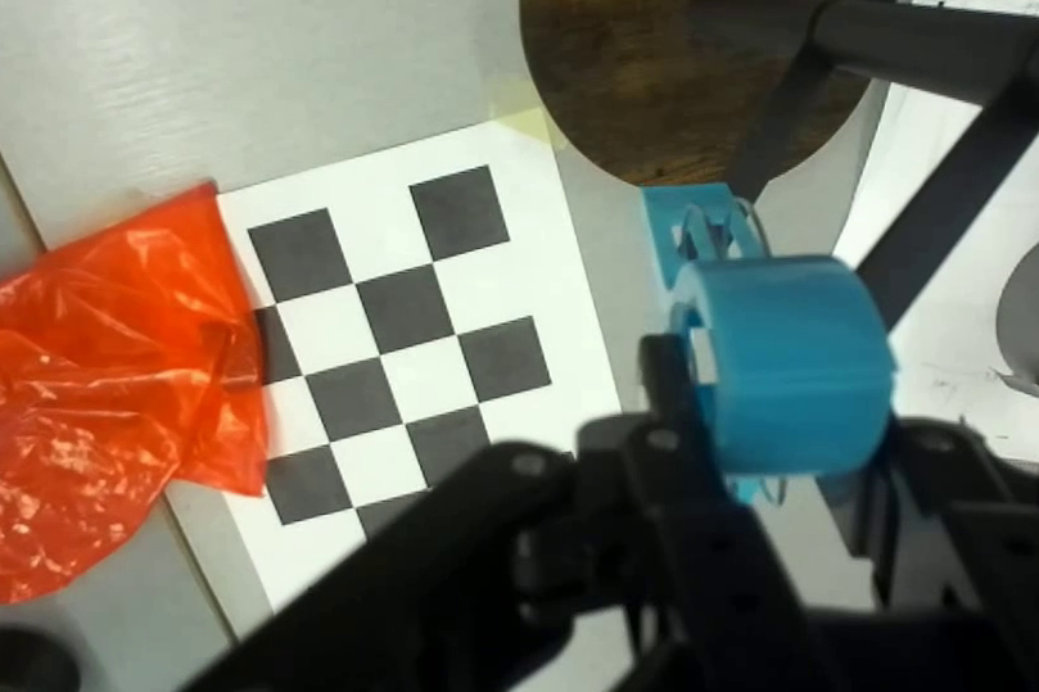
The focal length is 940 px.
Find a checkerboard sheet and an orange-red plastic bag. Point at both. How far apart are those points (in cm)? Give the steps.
Checkerboard sheet: at (407, 329), depth ≈ 47.3 cm
Orange-red plastic bag: at (87, 394), depth ≈ 44.9 cm
Gap across the image ≈ 15.1 cm
Depth gap = 47.3 − 44.9 = 2.4 cm
Distance = √(gap across the image² + depth gap²) = √(15.1² + 2.4²) = 15.3 cm
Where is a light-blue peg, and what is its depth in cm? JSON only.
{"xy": [799, 369], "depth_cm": 13.3}
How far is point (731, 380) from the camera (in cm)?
13.4
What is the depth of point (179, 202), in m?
0.438
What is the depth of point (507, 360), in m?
0.482
